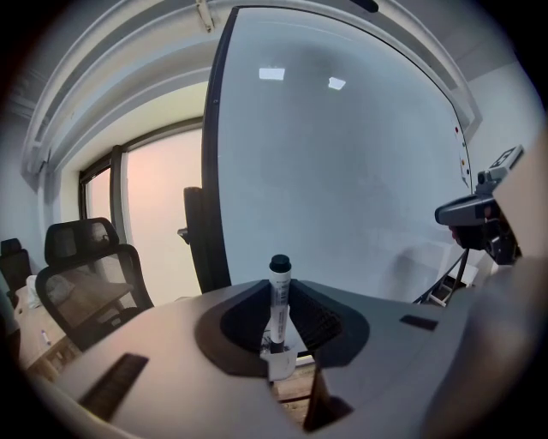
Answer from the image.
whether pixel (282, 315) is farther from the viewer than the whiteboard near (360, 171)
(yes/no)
No.
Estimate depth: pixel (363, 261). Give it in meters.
0.171 m.
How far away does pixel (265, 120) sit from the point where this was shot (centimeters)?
13.5 cm.
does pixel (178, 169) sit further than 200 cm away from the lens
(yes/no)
No.
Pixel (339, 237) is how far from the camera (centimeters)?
16.1 cm.
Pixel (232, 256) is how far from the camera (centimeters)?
14.8 cm.
